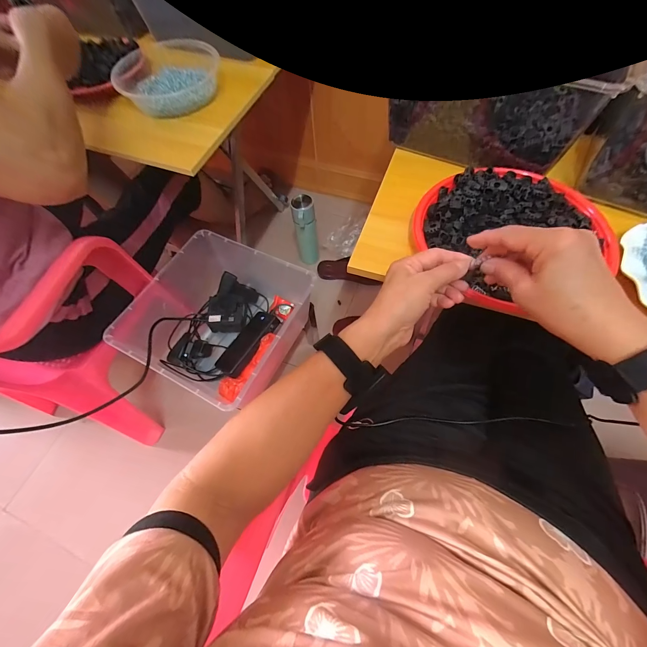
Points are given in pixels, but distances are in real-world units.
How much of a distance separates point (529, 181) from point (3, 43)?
34.50 inches

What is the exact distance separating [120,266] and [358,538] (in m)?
0.60

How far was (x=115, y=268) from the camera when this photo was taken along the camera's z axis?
570 mm

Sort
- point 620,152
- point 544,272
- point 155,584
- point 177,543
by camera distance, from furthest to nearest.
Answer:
point 620,152 > point 544,272 > point 177,543 > point 155,584

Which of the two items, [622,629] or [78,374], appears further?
[78,374]

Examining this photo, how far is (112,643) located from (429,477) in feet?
0.83

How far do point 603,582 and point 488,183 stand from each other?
0.43 m

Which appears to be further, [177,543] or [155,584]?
[177,543]

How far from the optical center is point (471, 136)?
46.1 centimetres

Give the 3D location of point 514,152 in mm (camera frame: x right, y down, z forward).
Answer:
(276, -247, 443)

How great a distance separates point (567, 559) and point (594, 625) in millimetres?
37

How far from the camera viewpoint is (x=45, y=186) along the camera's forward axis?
0.50 metres

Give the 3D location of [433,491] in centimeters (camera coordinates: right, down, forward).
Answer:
(10.1, 15.3, 28.0)

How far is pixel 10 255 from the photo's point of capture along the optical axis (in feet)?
1.50

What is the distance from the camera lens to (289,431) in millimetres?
273

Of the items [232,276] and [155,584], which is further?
[232,276]

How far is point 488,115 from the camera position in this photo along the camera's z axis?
508 mm

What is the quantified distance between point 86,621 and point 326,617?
13.2cm

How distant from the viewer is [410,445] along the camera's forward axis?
16.37 inches

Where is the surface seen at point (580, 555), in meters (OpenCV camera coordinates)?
(0.210, 0.190, 0.250)

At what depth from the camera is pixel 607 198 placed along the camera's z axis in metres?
0.43

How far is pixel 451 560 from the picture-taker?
0.23 meters

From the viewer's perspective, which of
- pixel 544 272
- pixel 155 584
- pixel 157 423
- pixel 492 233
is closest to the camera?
pixel 155 584
